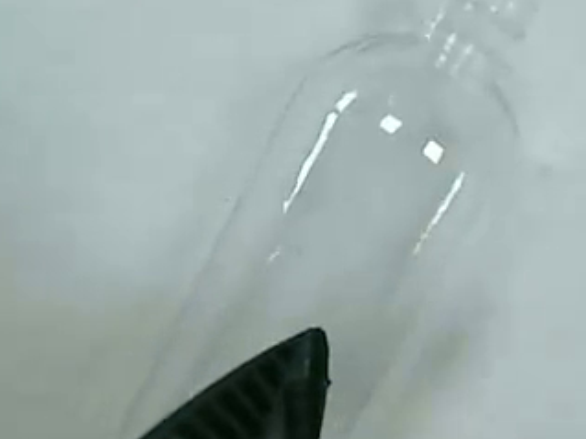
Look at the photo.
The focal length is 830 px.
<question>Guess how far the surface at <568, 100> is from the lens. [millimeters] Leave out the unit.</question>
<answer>161</answer>
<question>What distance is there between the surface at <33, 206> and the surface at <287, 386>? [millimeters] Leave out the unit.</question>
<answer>80</answer>
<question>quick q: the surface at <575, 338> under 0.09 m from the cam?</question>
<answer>no</answer>
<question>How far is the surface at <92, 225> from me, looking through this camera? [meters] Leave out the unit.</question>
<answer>0.176</answer>
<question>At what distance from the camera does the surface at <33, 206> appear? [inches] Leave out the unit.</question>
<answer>7.0</answer>
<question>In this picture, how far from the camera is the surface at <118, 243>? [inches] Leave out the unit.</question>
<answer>6.9</answer>
